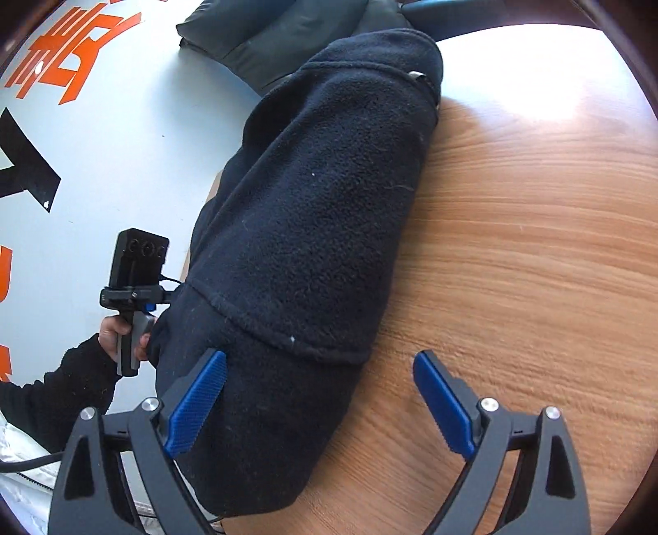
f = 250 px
The surface at 214,116 appears at a camera distance of 652 millimetres.
Of the surface at 330,180 and the surface at 459,415, the one sitting further away is the surface at 330,180.
From the viewpoint of this photo, the surface at 483,217 is 123 millimetres away.
